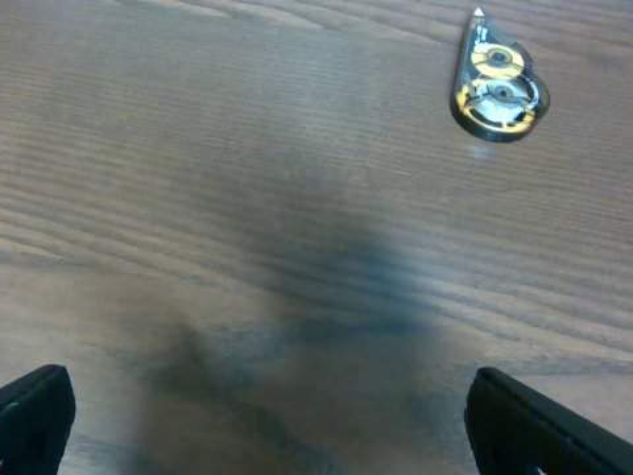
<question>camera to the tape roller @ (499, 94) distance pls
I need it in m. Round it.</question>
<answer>0.22</answer>
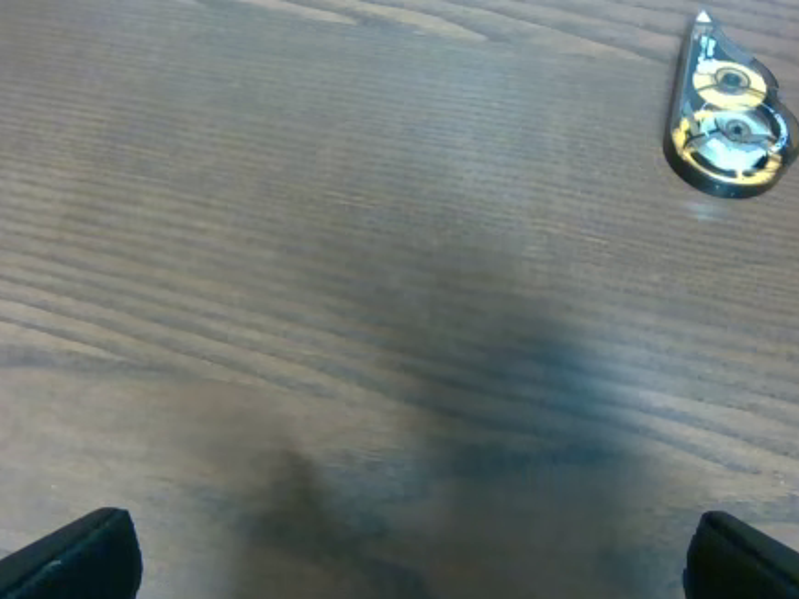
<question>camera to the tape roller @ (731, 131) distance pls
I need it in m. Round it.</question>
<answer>0.22</answer>
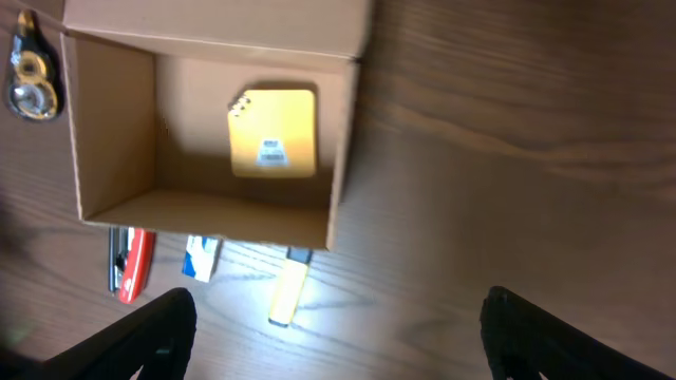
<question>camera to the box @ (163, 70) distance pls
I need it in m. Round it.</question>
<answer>0.32</answer>
